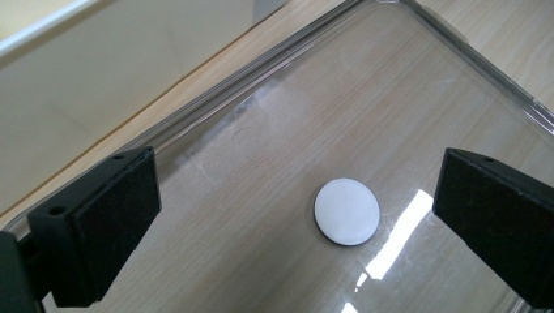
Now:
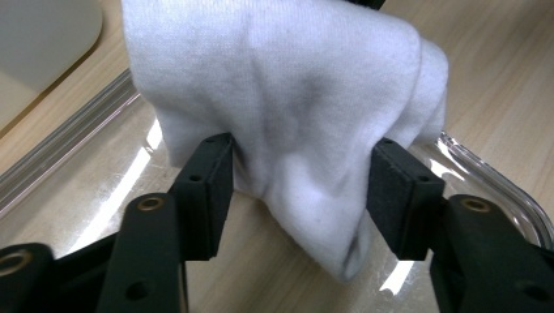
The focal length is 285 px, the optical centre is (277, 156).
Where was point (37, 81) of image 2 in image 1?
[256, 17]
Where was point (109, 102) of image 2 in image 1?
[296, 42]
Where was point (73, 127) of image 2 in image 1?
[271, 54]
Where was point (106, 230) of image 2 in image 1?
[299, 126]
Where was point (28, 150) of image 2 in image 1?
[238, 65]
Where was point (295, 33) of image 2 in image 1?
out of view
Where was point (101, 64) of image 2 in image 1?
[288, 16]
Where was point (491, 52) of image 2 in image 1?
out of view
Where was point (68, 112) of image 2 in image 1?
[266, 44]
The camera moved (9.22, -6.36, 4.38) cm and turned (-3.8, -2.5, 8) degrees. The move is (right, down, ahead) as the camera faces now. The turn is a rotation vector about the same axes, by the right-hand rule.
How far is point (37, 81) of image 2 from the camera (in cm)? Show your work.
Same point in image 1: (256, 17)
Lens distortion: small
Corrected for the turn = (256, 17) rotated by (3.8, 2.5, -8) degrees = (247, -3)
Disparity in x = 247 - 37 = 210 px
Pixels from centre = 247 - 277 = -30 px
Depth = (focal length × move right - pixels from centre × move ahead) / disparity = (285 × 9.22 - (-30) × 4.38) / 210 = (2627.7 - (-131.4)) / 210 = 2759.1 / 210 = 13.1 cm
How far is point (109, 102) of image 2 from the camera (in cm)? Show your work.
Same point in image 1: (296, 42)
Lens distortion: small
Corrected for the turn = (296, 42) rotated by (3.8, 2.5, -8) degrees = (291, 17)
Disparity in x = 291 - 109 = 182 px
Pixels from centre = 291 - 277 = 14 px
Depth = (focal length × move right - pixels from centre × move ahead) / disparity = (285 × 9.22 - 14 × 4.38) / 182 = (2627.7 - 61.32) / 182 = 2566.38 / 182 = 14.1 cm
